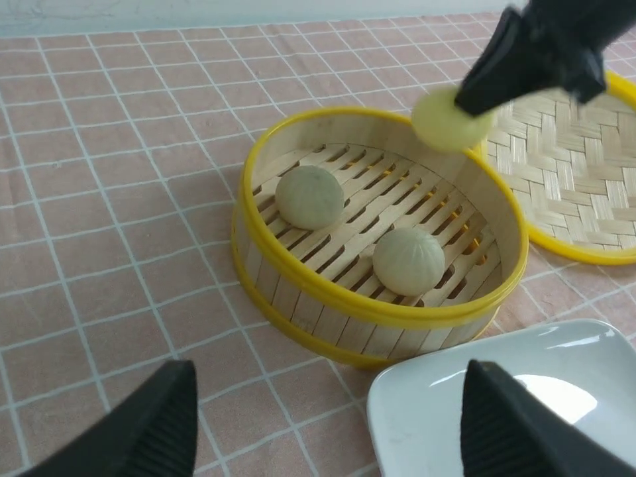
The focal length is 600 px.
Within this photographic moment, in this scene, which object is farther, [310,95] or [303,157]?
[310,95]

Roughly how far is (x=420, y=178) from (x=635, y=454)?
0.264 meters

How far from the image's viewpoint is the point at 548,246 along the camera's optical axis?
21.34 inches

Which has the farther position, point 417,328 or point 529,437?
point 417,328

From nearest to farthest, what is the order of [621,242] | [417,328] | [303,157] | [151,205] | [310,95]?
[417,328]
[151,205]
[303,157]
[621,242]
[310,95]

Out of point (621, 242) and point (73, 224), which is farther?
point (621, 242)

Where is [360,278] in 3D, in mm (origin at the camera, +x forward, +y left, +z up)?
(429, -31, -29)

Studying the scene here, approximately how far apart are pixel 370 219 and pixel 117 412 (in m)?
0.393

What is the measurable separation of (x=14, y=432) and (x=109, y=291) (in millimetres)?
108

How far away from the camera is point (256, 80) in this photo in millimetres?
617

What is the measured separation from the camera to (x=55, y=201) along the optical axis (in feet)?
1.455

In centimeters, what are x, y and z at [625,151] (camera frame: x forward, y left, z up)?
(61.0, -30.8, 8.7)

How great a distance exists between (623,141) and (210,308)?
45.6 cm

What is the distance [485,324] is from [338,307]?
0.125 meters

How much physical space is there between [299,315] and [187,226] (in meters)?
0.125

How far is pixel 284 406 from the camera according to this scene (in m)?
0.375

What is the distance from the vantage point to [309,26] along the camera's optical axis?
28.52 inches

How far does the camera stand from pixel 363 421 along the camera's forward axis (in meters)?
0.381

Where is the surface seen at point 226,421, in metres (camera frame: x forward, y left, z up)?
(0.359, 0.055, -0.110)

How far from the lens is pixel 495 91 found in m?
0.385

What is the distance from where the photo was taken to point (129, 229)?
44.2 centimetres

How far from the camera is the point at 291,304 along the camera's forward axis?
0.393 m

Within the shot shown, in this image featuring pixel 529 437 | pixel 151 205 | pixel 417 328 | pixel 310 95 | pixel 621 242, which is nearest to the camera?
pixel 529 437
